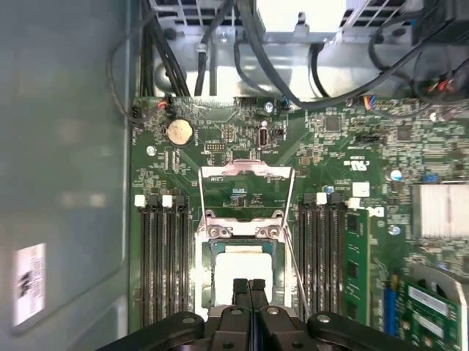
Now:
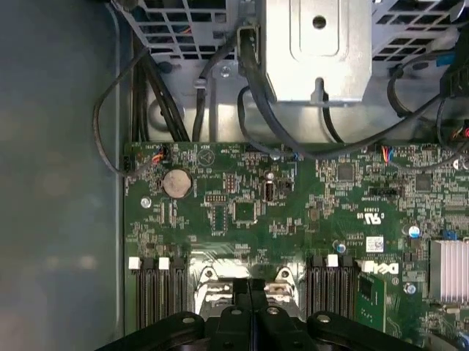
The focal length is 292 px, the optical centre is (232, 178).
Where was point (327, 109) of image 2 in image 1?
[315, 68]
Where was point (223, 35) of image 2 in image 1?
out of view
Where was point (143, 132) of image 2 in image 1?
[149, 91]
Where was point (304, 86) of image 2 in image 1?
[289, 20]
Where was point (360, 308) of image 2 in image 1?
[347, 244]
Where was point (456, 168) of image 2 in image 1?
[434, 120]
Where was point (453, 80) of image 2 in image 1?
[422, 25]
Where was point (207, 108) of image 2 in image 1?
[207, 70]
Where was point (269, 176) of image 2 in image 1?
[263, 124]
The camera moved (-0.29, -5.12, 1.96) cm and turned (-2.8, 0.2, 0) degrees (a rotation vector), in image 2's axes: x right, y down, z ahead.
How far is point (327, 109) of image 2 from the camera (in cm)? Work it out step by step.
Match in image 1: (315, 68)
Lens distortion: small
With the camera's turn undone = (315, 68) rotated by (2.8, -0.2, 0) degrees = (316, 52)
Shift in y = 52 − 109 = -57 px
Pixels from centre = 52 − 178 = -126 px
Depth = (focal length × move down − pixels from centre × move ahead) ÷ shift = (292 × (-5.12) − (-126) × 1.96) ÷ (-57) = (-1495.04 − (-246.96)) ÷ (-57) = -1248.08 ÷ (-57) = 21.9 cm
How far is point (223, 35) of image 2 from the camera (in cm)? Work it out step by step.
Match in image 1: out of view, so can't triangulate
Depth ≈ 17.9 cm
